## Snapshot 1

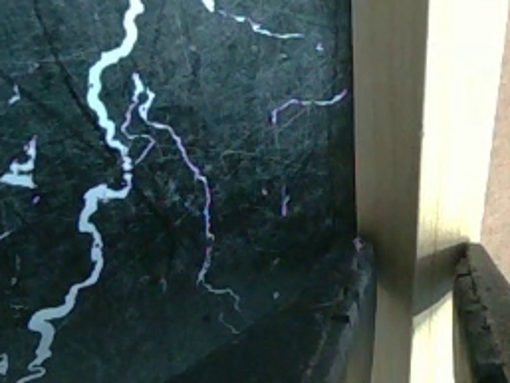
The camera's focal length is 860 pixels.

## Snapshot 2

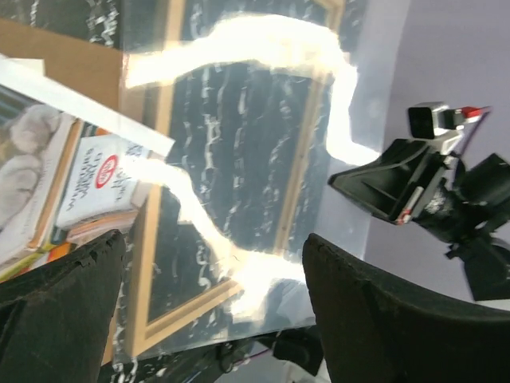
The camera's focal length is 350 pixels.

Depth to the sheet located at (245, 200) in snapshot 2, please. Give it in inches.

19.0 inches.

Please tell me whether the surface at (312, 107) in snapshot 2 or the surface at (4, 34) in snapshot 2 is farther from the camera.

The surface at (312, 107) in snapshot 2.

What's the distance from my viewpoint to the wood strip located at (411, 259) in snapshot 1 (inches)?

5.5 inches.

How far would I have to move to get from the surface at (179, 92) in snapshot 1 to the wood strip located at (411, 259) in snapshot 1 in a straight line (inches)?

2.1 inches.

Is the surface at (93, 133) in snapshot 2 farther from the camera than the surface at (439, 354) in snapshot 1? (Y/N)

Y.

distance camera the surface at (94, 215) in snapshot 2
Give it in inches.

10.7 inches.

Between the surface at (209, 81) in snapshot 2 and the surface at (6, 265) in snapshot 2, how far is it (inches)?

9.5 inches.

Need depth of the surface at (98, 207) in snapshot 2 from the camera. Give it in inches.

10.8 inches.

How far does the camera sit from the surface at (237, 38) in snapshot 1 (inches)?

4.2 inches.

